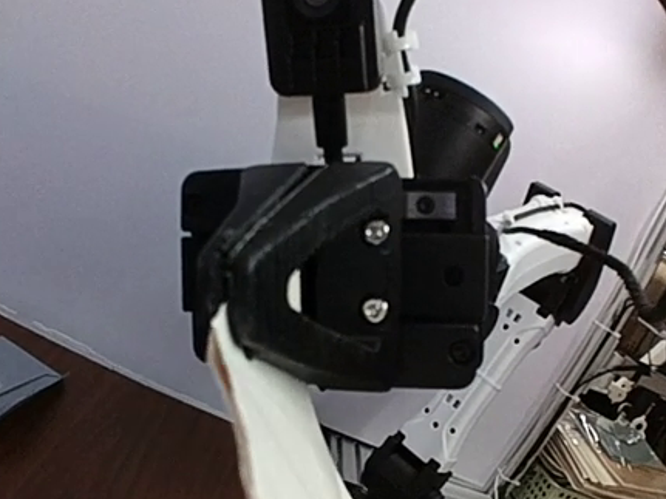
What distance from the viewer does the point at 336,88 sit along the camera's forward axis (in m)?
0.160

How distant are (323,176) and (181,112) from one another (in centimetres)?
57.0

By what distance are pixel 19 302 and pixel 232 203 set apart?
701 mm

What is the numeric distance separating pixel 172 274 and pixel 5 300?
29.0 cm

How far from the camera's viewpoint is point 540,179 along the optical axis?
66.0 cm

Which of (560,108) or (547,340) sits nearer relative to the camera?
(560,108)

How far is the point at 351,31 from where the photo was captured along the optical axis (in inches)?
6.02

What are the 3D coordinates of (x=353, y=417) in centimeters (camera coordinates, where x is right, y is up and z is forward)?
(3.0, -25.0, 74.6)

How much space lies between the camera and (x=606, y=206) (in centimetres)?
66.6

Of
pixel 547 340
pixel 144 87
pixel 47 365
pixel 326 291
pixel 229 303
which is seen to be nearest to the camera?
pixel 229 303

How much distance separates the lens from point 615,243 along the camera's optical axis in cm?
67.6

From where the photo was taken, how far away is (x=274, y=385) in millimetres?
93

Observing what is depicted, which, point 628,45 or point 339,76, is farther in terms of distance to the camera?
point 628,45

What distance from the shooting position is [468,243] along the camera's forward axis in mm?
161

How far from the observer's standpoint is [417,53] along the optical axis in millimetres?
626

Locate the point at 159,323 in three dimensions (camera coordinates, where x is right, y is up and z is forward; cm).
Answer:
(-24.4, -10.1, 70.0)

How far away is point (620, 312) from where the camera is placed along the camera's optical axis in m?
0.676

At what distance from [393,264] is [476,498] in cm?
72.0

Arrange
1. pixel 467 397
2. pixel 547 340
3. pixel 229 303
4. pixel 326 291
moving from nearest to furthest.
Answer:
pixel 229 303, pixel 326 291, pixel 467 397, pixel 547 340

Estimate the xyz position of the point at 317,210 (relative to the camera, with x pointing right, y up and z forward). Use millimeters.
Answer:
(-3, 8, 111)

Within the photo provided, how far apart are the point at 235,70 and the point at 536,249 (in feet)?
1.473

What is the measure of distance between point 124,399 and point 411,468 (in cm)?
36.6

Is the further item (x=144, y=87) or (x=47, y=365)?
(x=144, y=87)
